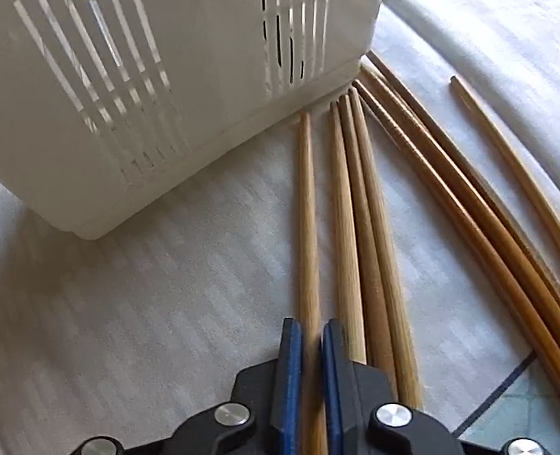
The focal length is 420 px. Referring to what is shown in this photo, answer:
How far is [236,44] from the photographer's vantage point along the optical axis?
108 millimetres

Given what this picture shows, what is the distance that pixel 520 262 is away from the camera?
0.429 ft

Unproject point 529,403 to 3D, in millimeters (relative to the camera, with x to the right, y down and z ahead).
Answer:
(83, 60, 116)

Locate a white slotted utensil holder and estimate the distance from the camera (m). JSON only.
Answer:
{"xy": [106, 7], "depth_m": 0.073}

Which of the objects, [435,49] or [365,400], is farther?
[435,49]

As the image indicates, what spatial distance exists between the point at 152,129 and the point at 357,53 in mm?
82

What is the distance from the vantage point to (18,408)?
0.398 ft

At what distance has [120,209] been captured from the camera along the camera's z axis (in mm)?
138

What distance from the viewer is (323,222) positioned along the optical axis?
0.144 meters

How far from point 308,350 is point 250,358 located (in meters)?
0.019

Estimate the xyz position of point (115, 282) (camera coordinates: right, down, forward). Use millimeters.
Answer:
(-57, 19, 139)

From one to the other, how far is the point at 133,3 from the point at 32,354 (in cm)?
12.1

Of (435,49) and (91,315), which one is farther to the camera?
(435,49)

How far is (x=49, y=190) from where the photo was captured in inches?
4.22

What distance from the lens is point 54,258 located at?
0.468 ft

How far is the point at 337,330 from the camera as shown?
11.5 cm

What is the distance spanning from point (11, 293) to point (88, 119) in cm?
8.6

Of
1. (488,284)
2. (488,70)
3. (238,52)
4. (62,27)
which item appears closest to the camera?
(62,27)
